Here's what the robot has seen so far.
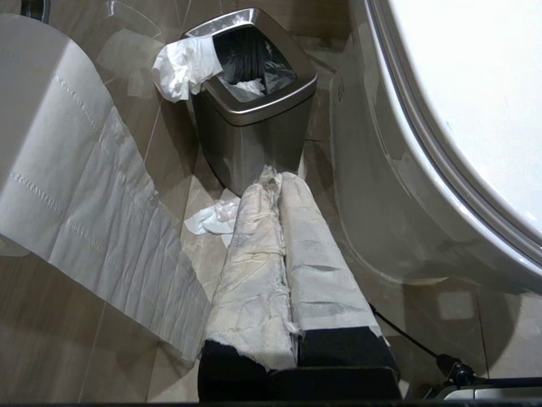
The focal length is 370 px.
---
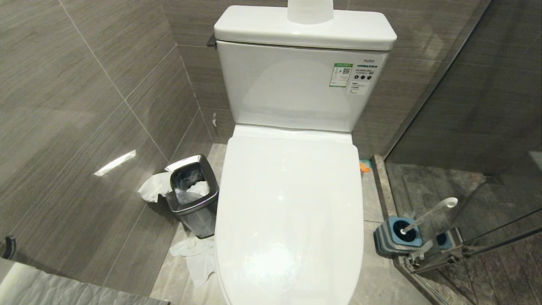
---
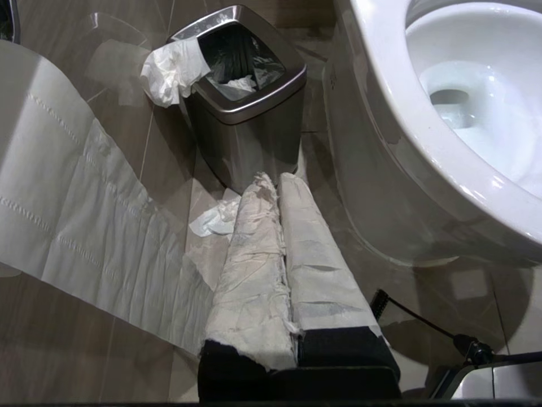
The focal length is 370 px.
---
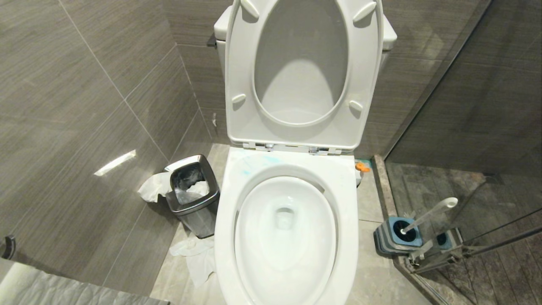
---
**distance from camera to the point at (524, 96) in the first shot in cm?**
37.6

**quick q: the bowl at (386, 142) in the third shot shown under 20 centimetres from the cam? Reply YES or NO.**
NO

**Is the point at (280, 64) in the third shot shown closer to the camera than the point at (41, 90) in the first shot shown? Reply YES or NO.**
NO

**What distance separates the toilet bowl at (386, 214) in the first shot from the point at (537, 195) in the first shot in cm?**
28.7

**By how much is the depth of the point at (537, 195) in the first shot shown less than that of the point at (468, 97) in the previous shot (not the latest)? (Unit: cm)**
30.6

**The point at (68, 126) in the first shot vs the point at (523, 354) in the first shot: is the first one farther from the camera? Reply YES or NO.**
NO

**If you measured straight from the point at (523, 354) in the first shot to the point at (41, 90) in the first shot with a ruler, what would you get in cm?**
85.1

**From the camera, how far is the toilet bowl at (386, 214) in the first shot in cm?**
61.4

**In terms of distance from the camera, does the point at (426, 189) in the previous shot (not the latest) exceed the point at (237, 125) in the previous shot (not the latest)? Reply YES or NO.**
NO

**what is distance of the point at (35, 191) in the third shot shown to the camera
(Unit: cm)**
16.4

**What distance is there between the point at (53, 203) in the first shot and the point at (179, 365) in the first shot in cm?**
58.5

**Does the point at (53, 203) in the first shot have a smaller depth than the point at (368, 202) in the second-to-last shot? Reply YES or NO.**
YES

